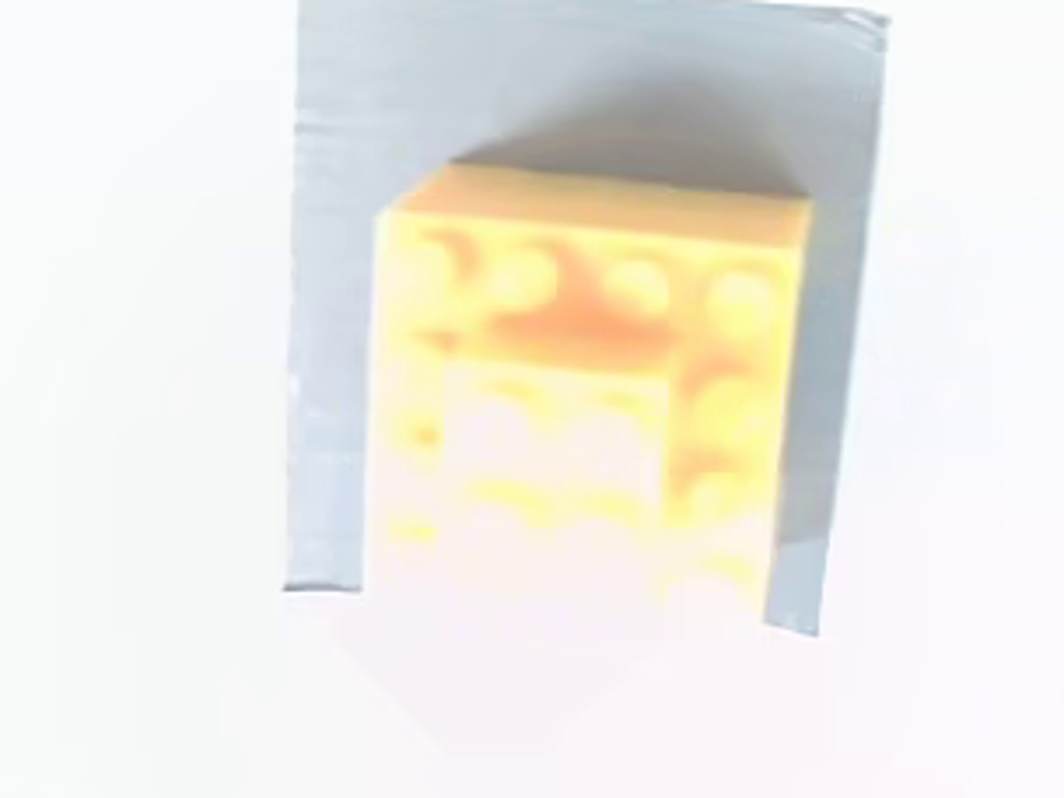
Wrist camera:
Set the gripper width for the orange Lego brick located at (x=579, y=330): how wide is it? No need to be exact. Spell it out. Answer: Three centimetres.
What distance is the orange Lego brick located at (x=579, y=330) from the camera at? No need to be exact. Spell it out. Answer: Fourteen centimetres.
